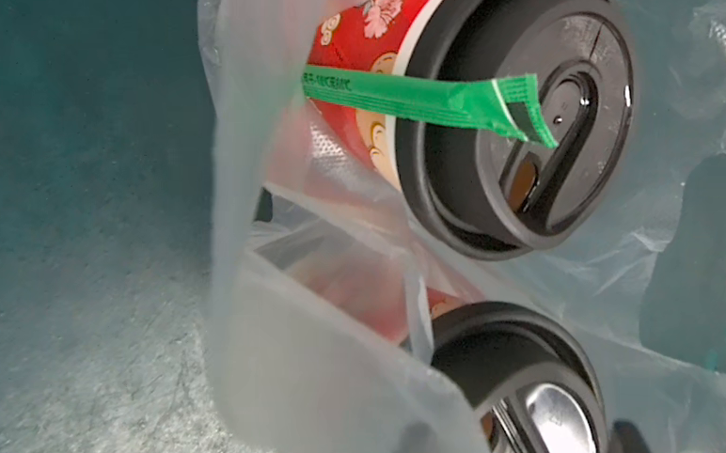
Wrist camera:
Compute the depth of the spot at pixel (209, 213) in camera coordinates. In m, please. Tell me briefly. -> The spot at pixel (209, 213) lies at roughly 0.319 m from the camera.
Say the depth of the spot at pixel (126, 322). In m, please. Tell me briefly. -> In camera coordinates, the spot at pixel (126, 322) has a depth of 0.315 m.
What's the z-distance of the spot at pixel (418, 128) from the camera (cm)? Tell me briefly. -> Seen from the camera, the spot at pixel (418, 128) lies at a depth of 16.5 cm.
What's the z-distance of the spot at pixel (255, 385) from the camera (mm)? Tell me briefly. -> The spot at pixel (255, 385) sits 120 mm from the camera.
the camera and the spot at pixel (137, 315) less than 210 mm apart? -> Nope
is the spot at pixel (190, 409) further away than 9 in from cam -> Yep
